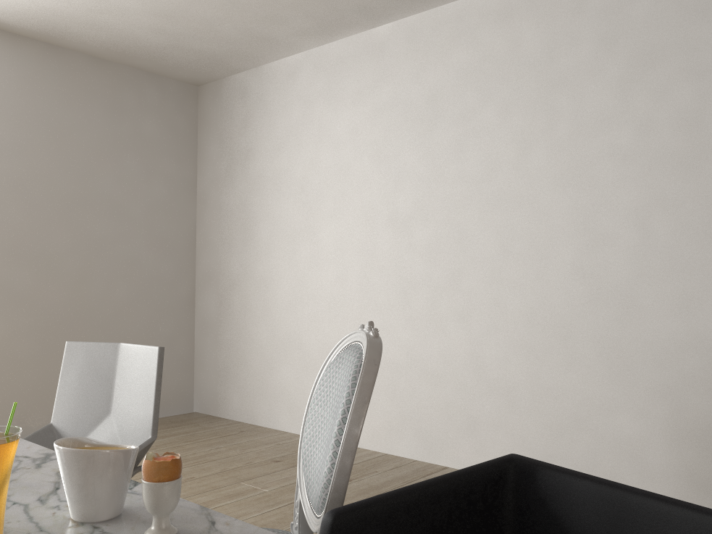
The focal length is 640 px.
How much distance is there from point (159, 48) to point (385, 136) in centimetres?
157

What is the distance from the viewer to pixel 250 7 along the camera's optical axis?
3.39 m

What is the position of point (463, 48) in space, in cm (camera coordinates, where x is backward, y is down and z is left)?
(-326, -111, -54)

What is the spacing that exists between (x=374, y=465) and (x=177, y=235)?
2257mm

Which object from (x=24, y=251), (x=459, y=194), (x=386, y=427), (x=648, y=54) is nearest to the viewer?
(x=648, y=54)

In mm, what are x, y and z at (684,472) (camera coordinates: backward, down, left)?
(-2538, 809, -1298)

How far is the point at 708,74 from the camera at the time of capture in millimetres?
2526

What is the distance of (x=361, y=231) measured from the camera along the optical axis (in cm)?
366

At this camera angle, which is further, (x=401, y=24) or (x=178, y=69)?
(x=178, y=69)

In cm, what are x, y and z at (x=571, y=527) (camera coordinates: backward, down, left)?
(-106, 43, -36)

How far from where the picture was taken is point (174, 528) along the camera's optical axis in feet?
2.68

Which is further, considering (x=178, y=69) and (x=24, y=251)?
(x=178, y=69)

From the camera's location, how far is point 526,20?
3034 millimetres

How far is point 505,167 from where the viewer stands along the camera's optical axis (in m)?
3.09

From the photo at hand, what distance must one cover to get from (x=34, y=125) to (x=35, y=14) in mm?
655

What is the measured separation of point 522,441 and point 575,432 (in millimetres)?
263

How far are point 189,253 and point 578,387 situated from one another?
114 inches

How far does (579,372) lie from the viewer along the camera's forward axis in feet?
9.26

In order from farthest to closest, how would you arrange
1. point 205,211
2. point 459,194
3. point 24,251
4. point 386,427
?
point 205,211, point 24,251, point 386,427, point 459,194

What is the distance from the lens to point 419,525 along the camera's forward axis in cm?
105

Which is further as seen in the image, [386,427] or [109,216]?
[109,216]

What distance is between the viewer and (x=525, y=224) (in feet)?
9.87

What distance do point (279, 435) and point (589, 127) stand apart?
2.47 metres
